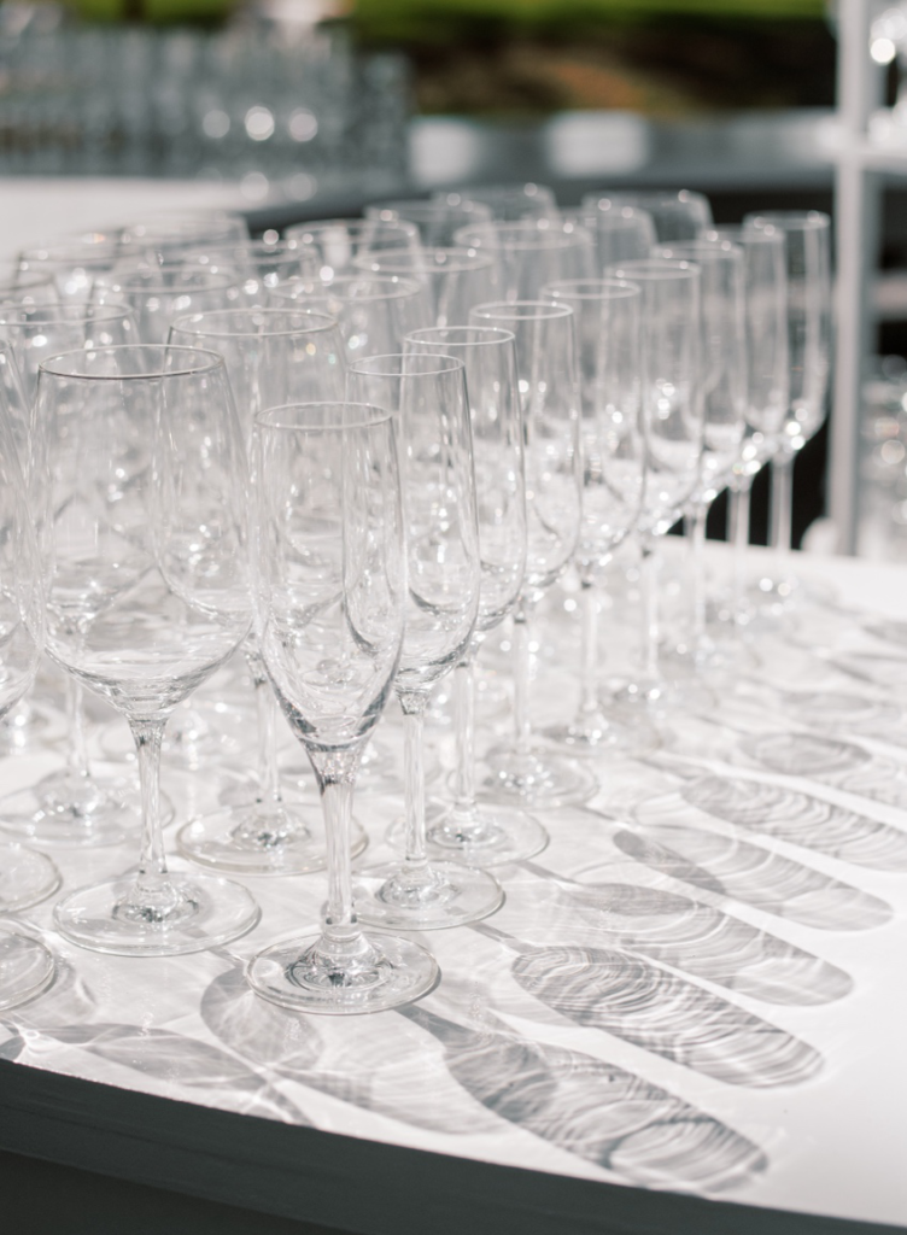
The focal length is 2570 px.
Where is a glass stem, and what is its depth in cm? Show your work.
Position in the image: (150, 806)
Endpoints: (148, 720), (152, 895)
Size in pixels = √((152 − 148)² + (895 − 720)²) = 175 px
Actual size ≈ 6.7 cm
Depth = focal length × actual size / size in pixels = 2570 × 6.7 / 175 = 98.4 cm
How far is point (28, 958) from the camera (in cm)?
95.8
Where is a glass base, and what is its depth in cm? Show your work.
Position in the image: (157, 915)
Endpoints: (56, 920), (258, 911)
Size in pixels = √((258 − 56)² + (920 − 911)²) = 202 px
Actual size ≈ 7.8 cm
Depth = focal length × actual size / size in pixels = 2570 × 7.8 / 202 = 99.2 cm
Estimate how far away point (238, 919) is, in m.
0.986
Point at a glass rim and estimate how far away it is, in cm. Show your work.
Position in the image: (145, 349)
Endpoints: (39, 366), (223, 361)
Size in pixels = √((223 − 39)² + (366 − 361)²) = 184 px
Actual size ≈ 6.8 cm
Depth = focal length × actual size / size in pixels = 2570 × 6.8 / 184 = 95.0 cm
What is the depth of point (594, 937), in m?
0.968
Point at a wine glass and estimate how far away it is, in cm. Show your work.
Position in the image: (332, 666)
Endpoints: (321, 404), (346, 1012)
Size in pixels = √((346 − 321)² + (1012 − 404)²) = 609 px
Actual size ≈ 20.8 cm
Depth = focal length × actual size / size in pixels = 2570 × 20.8 / 609 = 87.8 cm
